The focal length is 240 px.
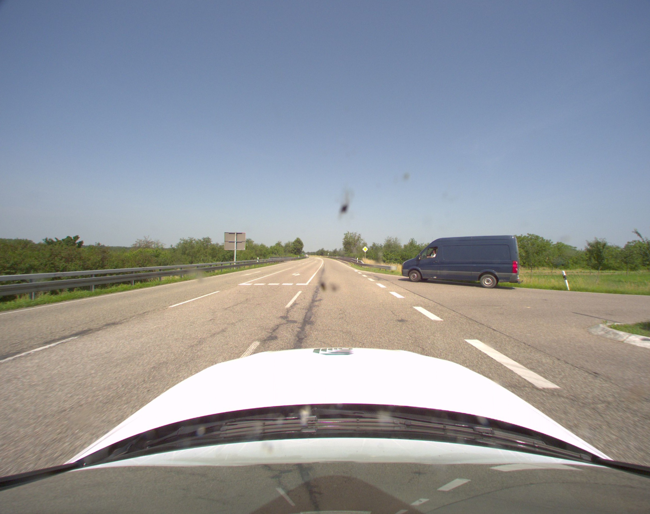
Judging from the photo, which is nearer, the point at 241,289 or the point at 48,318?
the point at 48,318

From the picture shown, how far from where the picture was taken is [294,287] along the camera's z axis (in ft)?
35.6

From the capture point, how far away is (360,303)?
7398 millimetres

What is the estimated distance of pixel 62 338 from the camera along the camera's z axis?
4309mm

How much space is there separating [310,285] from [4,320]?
28.8 ft

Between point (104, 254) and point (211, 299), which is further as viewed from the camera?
point (104, 254)

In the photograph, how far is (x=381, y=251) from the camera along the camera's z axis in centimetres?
7096

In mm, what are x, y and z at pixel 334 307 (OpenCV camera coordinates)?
(144, 1438, 6826)

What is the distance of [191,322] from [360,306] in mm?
4188

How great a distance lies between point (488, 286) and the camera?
37.9 ft

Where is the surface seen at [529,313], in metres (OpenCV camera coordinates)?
(5.04, 1.45, 6.14)

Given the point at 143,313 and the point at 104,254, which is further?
the point at 104,254

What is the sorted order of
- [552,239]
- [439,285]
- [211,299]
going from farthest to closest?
[552,239] → [439,285] → [211,299]

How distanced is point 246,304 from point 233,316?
1267 mm

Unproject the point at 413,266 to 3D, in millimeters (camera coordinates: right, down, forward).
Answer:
(5076, 655, 14666)

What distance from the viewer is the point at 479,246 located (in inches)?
484

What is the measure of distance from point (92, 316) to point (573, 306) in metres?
13.1

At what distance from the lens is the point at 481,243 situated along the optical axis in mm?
12233

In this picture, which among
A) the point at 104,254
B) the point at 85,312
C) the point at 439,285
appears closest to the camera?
the point at 85,312

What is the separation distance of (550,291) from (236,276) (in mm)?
16636

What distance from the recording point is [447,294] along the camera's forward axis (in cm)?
912

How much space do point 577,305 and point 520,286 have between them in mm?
5478

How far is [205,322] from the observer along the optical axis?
533cm
